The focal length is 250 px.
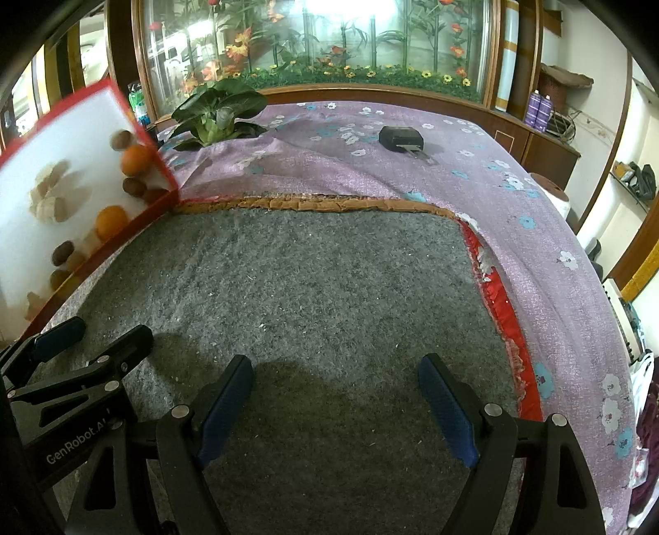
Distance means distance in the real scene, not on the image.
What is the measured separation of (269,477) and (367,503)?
0.043 meters

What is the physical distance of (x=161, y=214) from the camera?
190mm

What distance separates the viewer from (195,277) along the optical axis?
6.03 inches

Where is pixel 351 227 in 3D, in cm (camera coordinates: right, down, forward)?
(1.4, -4.6, 17.6)

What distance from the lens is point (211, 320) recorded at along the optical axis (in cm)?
13.4

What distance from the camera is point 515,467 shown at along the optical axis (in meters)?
0.078

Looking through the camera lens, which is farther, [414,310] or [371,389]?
[414,310]

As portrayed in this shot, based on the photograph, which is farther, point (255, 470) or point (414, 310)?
point (414, 310)

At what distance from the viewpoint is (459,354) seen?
117 mm

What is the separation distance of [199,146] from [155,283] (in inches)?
12.78

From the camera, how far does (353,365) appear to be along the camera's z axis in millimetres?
118

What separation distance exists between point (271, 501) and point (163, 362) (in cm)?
9.3

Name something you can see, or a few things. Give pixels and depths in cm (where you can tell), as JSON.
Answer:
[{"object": "green leafy plant", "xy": [218, 111], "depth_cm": 26.5}, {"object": "purple flowered cloth", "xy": [412, 165], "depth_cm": 25.6}, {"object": "flower display", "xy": [330, 41]}]

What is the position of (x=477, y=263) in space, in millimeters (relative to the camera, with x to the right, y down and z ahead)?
(97, -20, 149)

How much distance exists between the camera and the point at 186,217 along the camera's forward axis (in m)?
0.191

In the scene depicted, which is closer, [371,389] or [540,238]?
[371,389]

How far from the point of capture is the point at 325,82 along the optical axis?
2.953ft
